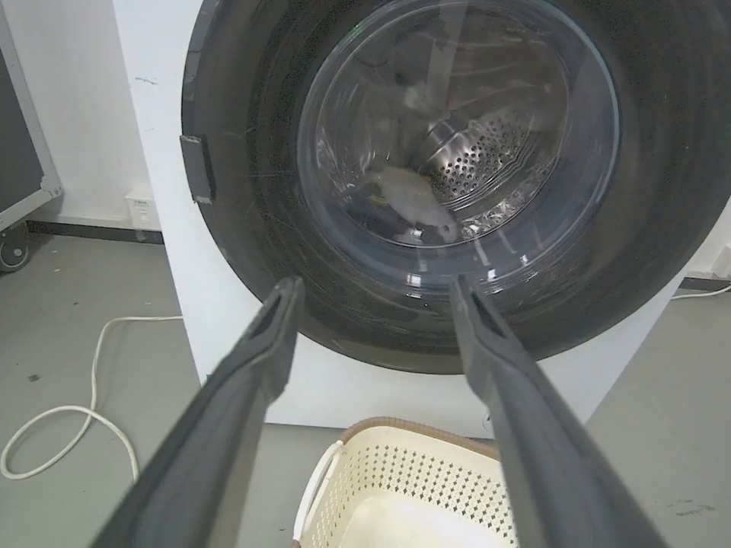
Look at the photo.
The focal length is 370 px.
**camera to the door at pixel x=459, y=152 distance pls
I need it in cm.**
It's roughly 38.9 cm from the lens.

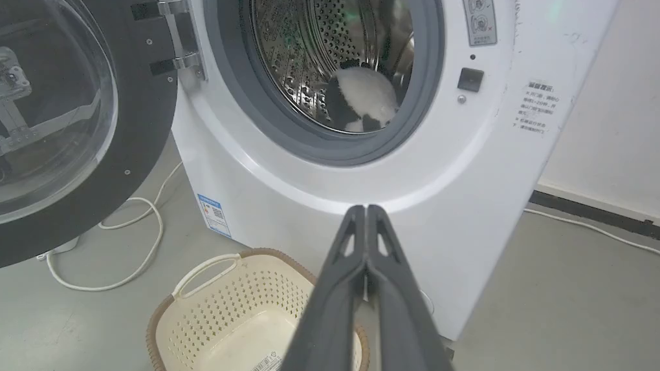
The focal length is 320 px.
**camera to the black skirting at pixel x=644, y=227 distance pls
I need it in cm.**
It's roughly 73.7 cm from the lens.

